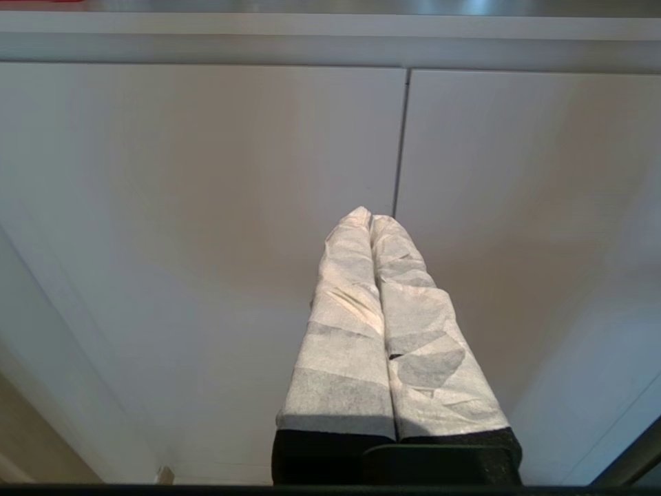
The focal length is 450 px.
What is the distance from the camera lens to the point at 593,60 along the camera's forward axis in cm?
41.7

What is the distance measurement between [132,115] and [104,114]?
29 millimetres

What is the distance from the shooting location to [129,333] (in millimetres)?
718

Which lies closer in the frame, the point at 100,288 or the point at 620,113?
the point at 620,113

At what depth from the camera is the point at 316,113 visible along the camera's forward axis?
0.46 meters

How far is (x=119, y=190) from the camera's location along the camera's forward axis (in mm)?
526

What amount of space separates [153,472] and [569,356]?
3.064ft

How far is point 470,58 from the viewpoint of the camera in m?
0.42

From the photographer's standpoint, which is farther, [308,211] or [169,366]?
[169,366]

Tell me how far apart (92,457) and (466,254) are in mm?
758

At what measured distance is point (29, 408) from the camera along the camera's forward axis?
0.64m

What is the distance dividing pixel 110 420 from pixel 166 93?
2.258 ft

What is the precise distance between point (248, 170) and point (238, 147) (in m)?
0.03

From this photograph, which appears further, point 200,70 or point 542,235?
point 542,235

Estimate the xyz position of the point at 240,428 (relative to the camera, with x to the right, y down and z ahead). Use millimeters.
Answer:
(-190, 383, 951)

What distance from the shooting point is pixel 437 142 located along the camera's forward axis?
0.47 metres

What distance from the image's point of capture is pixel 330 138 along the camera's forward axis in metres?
0.47

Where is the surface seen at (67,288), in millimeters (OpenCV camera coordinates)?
(-377, 59, 645)

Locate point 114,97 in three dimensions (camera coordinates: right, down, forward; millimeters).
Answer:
(-214, -149, 448)

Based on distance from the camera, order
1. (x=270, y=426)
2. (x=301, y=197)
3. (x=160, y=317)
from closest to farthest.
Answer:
(x=301, y=197), (x=160, y=317), (x=270, y=426)

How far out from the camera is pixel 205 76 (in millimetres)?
433

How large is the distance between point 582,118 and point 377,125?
0.20m

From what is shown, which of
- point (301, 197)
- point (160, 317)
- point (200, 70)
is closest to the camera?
point (200, 70)
